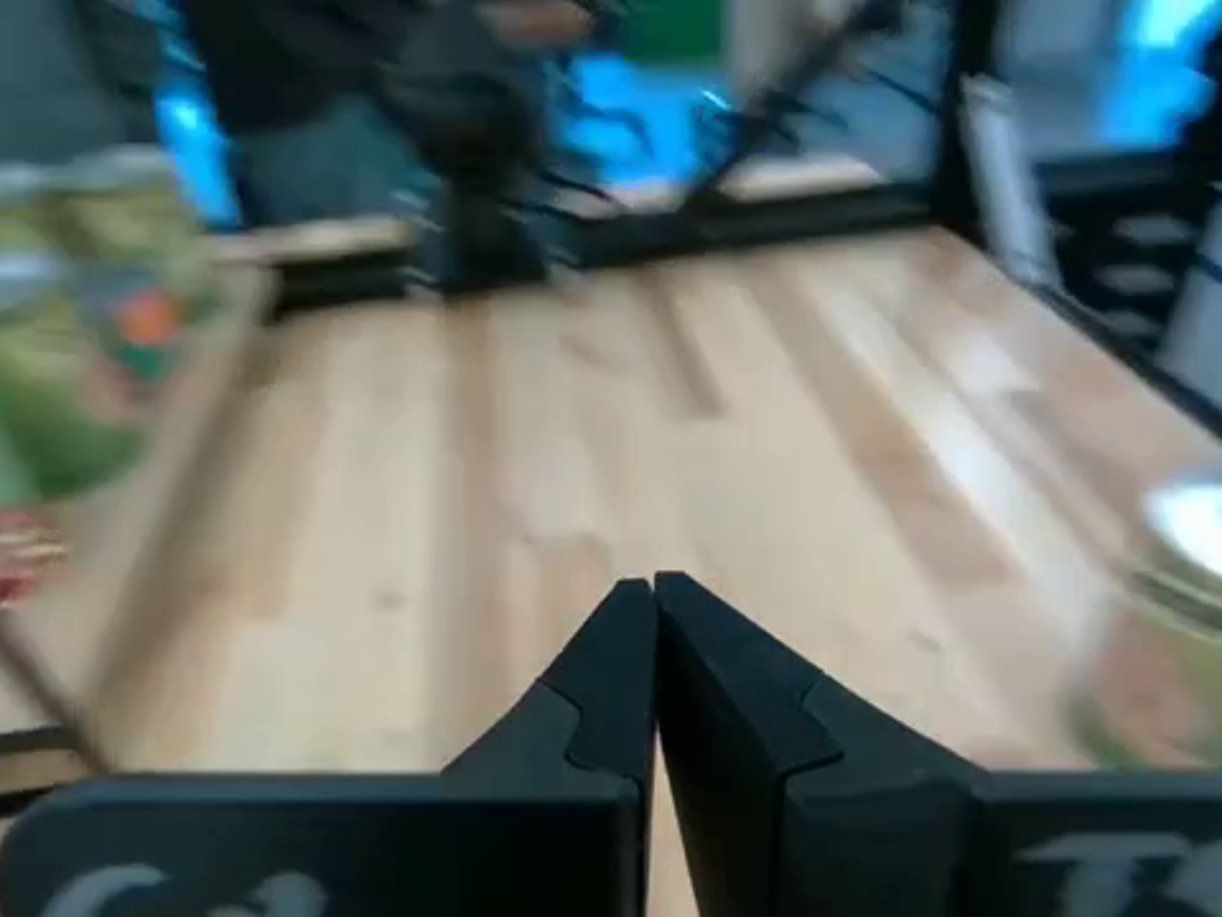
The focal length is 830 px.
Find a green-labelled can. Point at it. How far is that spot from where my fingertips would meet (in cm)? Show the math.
Where the fingertips would meet: at (647, 610), depth: about 11.0 cm
Green-labelled can: at (136, 220), depth: about 47.2 cm
Forward = object depth - fingertip depth = 47.2 - 11.0 = 36.2 cm
Right of the fingertips: about -26.0 cm
Down from the fingertips: about -16.1 cm
Total distance = sqrt(forward^2 + right^2 + down^2) = sqrt(36.2^2 + (-26.0)^2 + (-16.1)^2) = 47.4 cm
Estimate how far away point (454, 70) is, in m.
0.548
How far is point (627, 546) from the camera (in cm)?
39.8
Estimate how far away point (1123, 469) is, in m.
0.410
